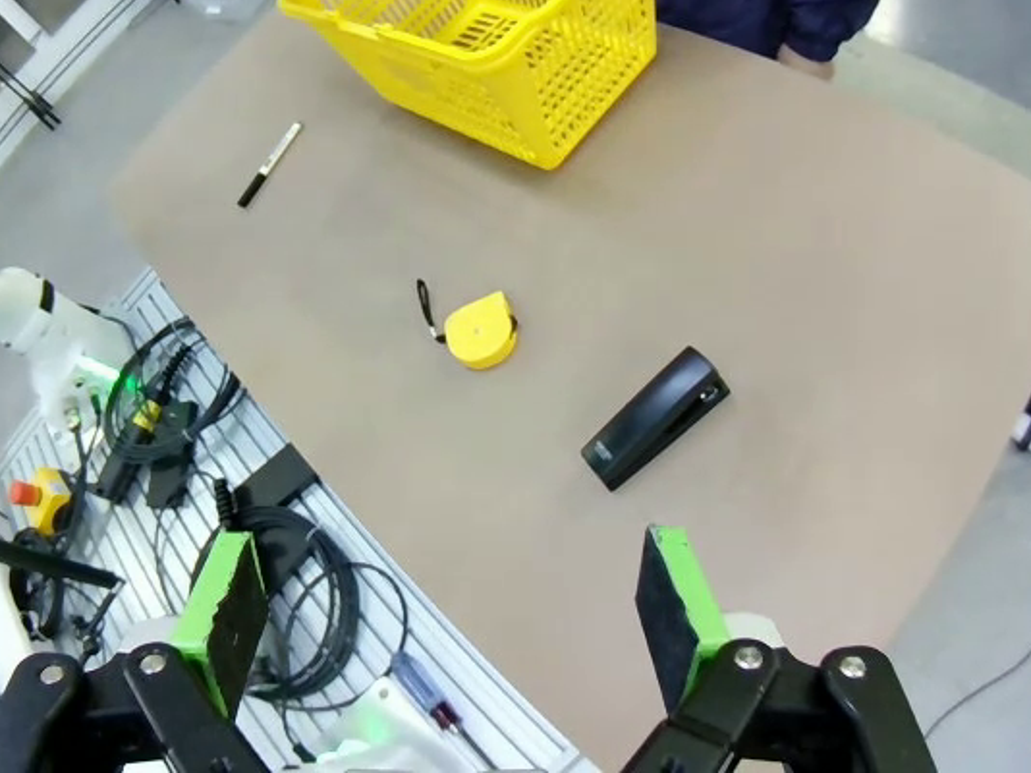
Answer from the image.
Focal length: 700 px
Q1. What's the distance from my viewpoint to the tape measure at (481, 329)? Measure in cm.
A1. 59.4cm

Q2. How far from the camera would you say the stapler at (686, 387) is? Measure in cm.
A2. 46.7cm

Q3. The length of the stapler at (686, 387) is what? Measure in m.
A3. 0.112m

